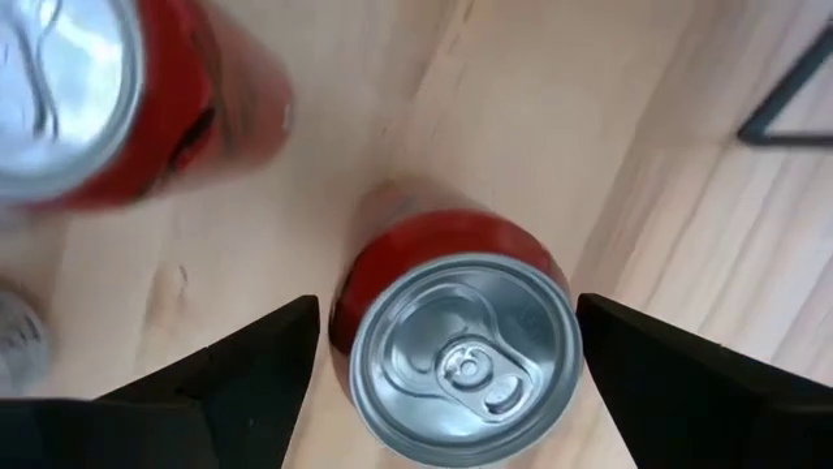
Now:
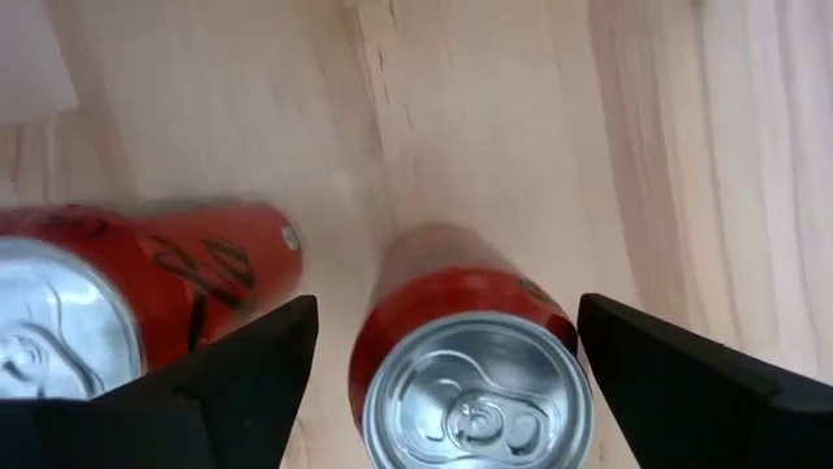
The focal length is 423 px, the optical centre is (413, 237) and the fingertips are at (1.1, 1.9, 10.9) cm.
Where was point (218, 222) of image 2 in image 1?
[250, 53]
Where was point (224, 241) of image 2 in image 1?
[247, 74]
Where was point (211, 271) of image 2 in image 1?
[229, 91]
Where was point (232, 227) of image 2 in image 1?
[254, 66]
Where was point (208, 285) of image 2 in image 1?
[222, 103]
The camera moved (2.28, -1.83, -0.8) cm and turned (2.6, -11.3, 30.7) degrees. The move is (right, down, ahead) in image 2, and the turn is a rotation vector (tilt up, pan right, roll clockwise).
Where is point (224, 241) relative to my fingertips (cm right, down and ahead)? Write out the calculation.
In image 1: (247, 74)
Lens distortion: small
Corrected for the turn = (247, 74) rotated by (-2.6, 11.3, -30.7) degrees = (286, 183)
Disparity in x = 286 - 224 = 62 px
Pixels from centre = 286 - 413 = -127 px
Depth = (focal length × move right - pixels from centre × move ahead) / disparity = (423 × 2.28 - (-127) × (-0.8)) / 62 = (964.44 - 101.6) / 62 = 862.84 / 62 = 13.9 cm
Right of the camera = (x - centre x) × depth / focal length = (224 - 413) × 13.9 / 423 = -6.2 cm
Down from the camera = (y - centre y) × depth / focal length = (241 - 237) × 13.9 / 423 = 0.1 cm
Offset = (right, down, depth) - fingertips = (-6.2, 0.1, 13.9) - (1.1, 1.9, 10.9) = (-7.3, -1.8, 3.0) cm
Is that point where the fingertips would close? no
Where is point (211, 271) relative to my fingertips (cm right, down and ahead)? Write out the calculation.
In image 1: (229, 91)
Lens distortion: small
Corrected for the turn = (229, 91) rotated by (-2.6, 11.3, -30.7) degrees = (280, 205)
Disparity in x = 280 - 211 = 69 px
Pixels from centre = 280 - 413 = -133 px
Depth = (focal length × move right - pixels from centre × move ahead) / disparity = (423 × 2.28 - (-133) × (-0.8)) / 69 = (964.44 - 106.4) / 69 = 858.04 / 69 = 12.4 cm
Right of the camera = (x - centre x) × depth / focal length = (211 - 413) × 12.4 / 423 = -5.9 cm
Down from the camera = (y - centre y) × depth / focal length = (271 - 237) × 12.4 / 423 = 1.0 cm
Offset = (right, down, depth) - fingertips = (-5.9, 1.0, 12.4) - (1.1, 1.9, 10.9) = (-7.0, -0.9, 1.5) cm
Is that point where the fingertips would close? no
